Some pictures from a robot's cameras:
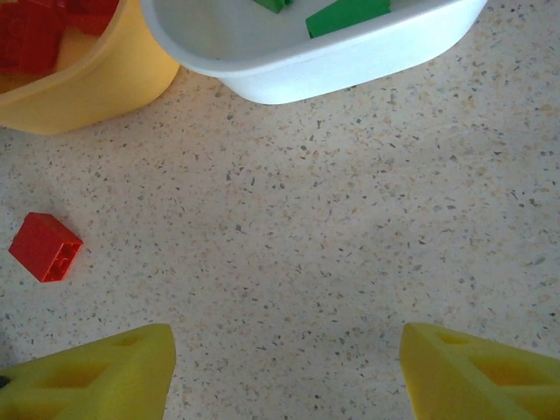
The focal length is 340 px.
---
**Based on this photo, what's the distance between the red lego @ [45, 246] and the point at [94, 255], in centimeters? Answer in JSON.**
{"estimate_cm": 3.0}

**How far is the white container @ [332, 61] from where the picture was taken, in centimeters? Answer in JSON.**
{"estimate_cm": 14.1}

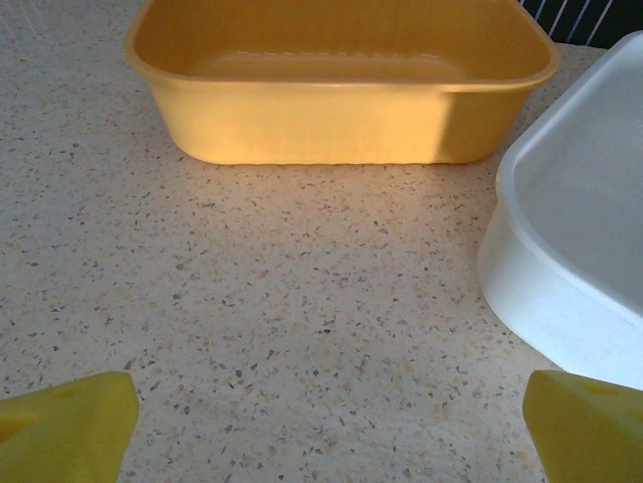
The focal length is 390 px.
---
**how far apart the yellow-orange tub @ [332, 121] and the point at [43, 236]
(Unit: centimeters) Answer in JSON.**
{"estimate_cm": 16.7}

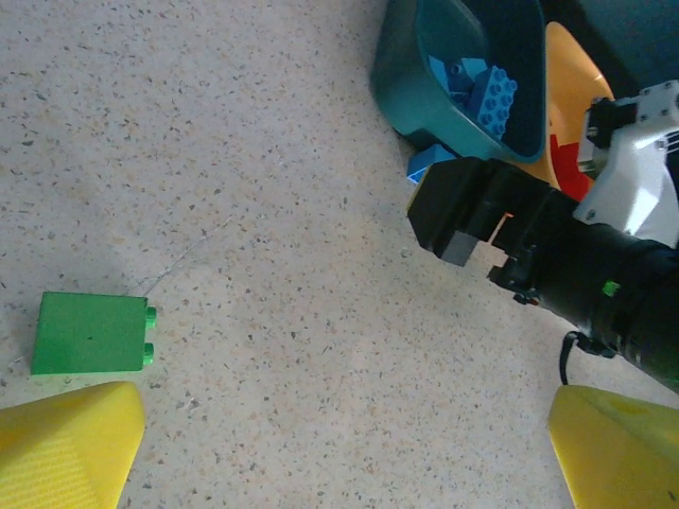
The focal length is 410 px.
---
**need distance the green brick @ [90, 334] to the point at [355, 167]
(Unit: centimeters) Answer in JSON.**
{"estimate_cm": 21.1}

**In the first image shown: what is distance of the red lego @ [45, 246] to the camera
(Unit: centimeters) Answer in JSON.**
{"estimate_cm": 22.0}

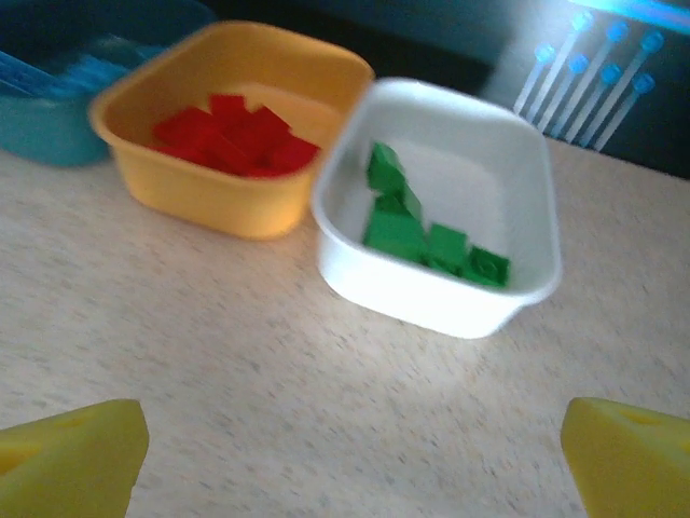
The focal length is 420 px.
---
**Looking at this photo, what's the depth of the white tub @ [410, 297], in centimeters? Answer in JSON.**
{"estimate_cm": 25.9}

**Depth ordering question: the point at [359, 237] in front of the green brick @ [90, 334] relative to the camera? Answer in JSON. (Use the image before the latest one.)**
{"estimate": false}

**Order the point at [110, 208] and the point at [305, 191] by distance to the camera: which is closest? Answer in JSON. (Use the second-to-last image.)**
{"estimate": "point at [110, 208]"}

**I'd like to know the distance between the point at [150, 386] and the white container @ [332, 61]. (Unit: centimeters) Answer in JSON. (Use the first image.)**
{"estimate_cm": 13.1}

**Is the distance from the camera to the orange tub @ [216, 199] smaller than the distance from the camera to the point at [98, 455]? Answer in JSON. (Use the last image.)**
{"estimate": false}

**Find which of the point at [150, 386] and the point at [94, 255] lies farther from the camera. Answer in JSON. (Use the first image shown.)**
{"estimate": "point at [94, 255]"}

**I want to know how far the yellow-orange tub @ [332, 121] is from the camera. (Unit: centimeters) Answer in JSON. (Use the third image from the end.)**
{"estimate_cm": 21.4}

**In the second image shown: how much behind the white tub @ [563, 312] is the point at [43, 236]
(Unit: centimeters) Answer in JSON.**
{"estimate_cm": 6.1}

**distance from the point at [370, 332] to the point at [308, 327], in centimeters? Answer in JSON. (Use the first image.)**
{"estimate_cm": 3.2}

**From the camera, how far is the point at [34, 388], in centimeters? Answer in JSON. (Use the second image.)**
{"estimate_cm": 16.1}

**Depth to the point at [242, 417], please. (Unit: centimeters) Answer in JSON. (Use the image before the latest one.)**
{"estimate_cm": 22.2}

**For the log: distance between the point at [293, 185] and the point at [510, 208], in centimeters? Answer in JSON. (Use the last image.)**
{"estimate_cm": 20.6}

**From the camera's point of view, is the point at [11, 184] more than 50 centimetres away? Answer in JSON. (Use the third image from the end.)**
{"estimate": false}

